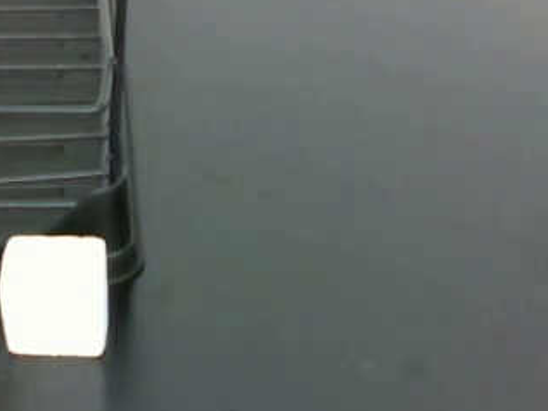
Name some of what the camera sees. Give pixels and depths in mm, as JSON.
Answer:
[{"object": "black tabletop", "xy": [379, 187], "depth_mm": 475}]

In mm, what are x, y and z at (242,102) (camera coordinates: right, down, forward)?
(-15, -50, 520)

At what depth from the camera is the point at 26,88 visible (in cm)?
50.9

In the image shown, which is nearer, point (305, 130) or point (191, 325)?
point (191, 325)

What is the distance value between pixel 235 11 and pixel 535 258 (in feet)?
0.763

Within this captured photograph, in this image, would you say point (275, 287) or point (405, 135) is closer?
point (275, 287)

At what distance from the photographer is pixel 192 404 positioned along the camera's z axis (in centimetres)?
36.1

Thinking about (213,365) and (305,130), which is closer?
(213,365)

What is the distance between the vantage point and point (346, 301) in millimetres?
413

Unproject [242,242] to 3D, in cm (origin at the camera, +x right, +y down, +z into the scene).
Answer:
(-1.3, 1.5, 43.4)

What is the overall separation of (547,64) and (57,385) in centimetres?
33.5

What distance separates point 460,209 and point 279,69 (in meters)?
0.133

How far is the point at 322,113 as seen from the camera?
0.519 m

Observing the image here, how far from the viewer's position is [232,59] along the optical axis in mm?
551

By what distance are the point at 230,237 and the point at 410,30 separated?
0.212 meters

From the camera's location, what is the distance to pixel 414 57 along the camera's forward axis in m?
0.569

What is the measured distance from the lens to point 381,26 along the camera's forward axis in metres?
0.593

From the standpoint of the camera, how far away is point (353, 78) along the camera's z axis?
0.546 metres
